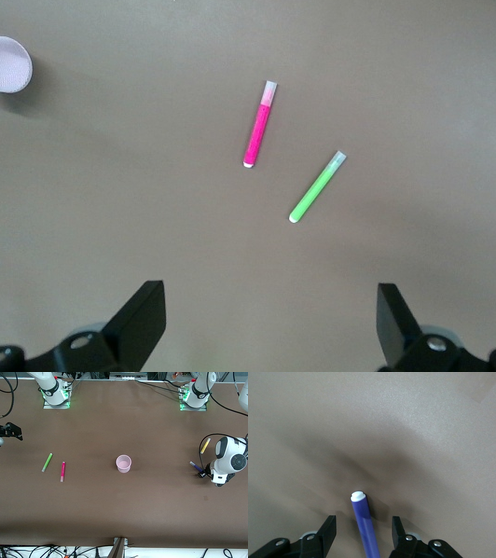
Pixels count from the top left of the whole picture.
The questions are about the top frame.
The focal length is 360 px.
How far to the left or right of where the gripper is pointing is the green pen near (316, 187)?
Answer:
4.1 cm to the right
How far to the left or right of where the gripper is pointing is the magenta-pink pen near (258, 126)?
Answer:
4.5 cm to the left
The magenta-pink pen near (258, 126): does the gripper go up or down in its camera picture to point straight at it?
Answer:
Up
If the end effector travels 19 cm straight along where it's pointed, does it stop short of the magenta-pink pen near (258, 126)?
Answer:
Yes
